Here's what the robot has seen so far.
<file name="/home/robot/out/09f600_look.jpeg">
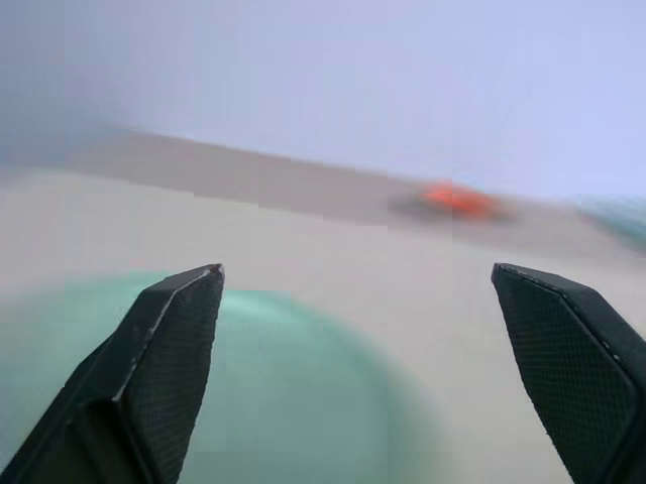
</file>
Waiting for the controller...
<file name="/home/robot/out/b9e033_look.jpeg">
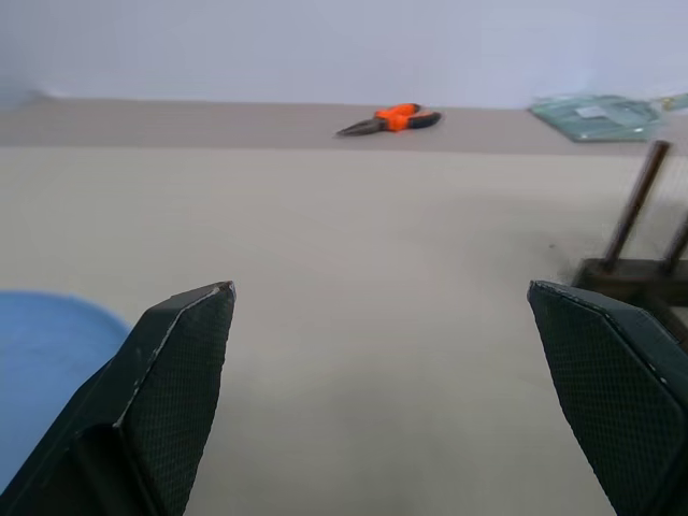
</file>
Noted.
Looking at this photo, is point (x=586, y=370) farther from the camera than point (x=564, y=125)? no
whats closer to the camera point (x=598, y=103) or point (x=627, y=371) point (x=627, y=371)
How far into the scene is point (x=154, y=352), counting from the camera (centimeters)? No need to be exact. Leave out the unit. 7
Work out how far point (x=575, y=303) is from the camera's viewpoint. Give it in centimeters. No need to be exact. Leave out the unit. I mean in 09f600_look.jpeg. 7
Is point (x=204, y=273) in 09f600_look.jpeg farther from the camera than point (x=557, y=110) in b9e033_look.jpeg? no
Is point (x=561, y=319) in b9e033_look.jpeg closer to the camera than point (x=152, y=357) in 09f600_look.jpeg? no
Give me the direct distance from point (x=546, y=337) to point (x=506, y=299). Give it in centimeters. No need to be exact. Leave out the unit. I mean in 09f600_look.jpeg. 2
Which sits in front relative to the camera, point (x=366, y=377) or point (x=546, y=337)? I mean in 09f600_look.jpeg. point (x=546, y=337)
